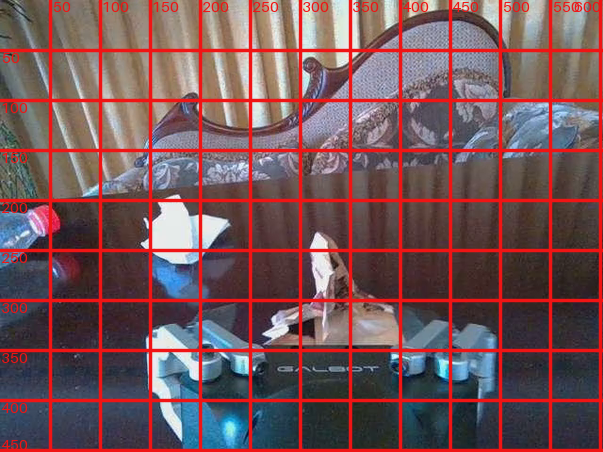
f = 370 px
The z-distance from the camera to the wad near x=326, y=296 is 23.1 cm.
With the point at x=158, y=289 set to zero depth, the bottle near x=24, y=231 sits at 8.1 cm.
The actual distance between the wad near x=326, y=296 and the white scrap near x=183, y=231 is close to 16.1 cm.
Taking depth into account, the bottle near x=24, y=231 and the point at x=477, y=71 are 144.2 cm apart.
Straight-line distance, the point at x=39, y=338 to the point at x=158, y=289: 8.9 cm.
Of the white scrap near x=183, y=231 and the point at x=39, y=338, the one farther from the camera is the white scrap near x=183, y=231.
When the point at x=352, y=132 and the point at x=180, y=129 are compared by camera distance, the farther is the point at x=180, y=129.
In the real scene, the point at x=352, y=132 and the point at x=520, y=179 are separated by 104.2 cm, point to point.
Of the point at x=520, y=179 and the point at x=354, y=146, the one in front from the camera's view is the point at x=520, y=179.
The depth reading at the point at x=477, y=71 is 132.1 cm.
